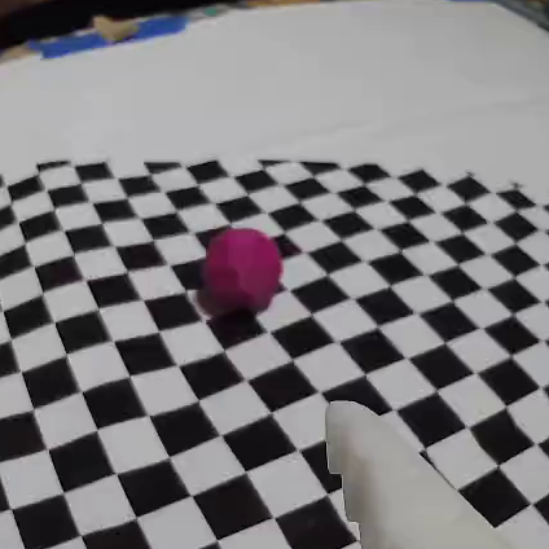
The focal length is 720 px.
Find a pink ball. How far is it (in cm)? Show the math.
Pixel: (244, 262)
Endpoints: (241, 306), (244, 228)
Span in the image = √((244 - 241)² + (306 - 228)²) = 78 px
Real span ≈ 3.2 cm
Depth = focal length × real span / span in the image = 720 × 3.2 / 78 = 29.5 cm
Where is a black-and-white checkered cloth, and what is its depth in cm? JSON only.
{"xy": [131, 436], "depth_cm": 24.6}
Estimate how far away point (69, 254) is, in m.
0.320
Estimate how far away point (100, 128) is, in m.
0.425
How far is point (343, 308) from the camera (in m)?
0.299
